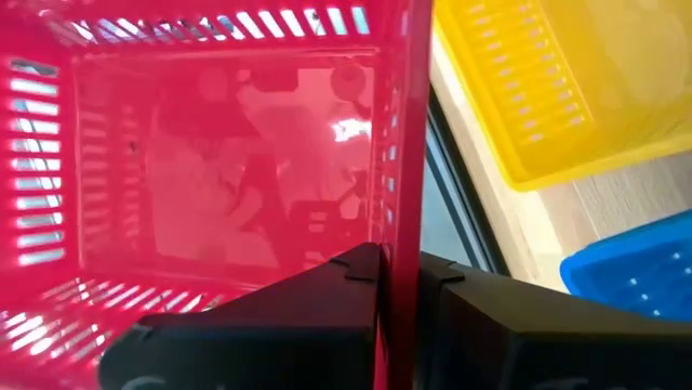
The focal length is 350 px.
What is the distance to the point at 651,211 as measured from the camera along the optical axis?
0.18 m

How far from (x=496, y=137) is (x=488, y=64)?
0.04m

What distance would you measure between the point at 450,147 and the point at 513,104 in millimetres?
328

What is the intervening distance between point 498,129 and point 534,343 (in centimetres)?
15.3

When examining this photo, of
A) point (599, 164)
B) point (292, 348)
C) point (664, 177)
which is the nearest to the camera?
point (292, 348)

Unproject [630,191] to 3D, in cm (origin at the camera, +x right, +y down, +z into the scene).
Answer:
(15.0, -0.4, 18.4)

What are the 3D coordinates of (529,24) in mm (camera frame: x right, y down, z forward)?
(94, -91, 180)

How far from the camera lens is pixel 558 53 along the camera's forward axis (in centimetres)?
18.0

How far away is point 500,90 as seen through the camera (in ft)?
0.57

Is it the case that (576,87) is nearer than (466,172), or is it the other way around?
(576,87)

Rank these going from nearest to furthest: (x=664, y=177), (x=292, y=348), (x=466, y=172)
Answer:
1. (x=292, y=348)
2. (x=664, y=177)
3. (x=466, y=172)

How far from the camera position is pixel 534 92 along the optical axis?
0.18 meters

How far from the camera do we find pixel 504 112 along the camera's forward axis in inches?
6.83

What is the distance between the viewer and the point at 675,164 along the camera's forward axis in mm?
164

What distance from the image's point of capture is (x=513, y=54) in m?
0.18

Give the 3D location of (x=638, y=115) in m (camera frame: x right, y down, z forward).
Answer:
(0.137, -0.039, 0.163)

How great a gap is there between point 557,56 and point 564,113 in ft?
0.10

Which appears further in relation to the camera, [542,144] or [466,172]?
[466,172]

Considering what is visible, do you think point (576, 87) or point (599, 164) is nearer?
point (599, 164)

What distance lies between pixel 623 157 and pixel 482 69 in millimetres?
76

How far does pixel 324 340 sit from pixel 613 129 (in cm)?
19.6

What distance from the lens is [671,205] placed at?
170 mm

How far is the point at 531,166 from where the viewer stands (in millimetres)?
170
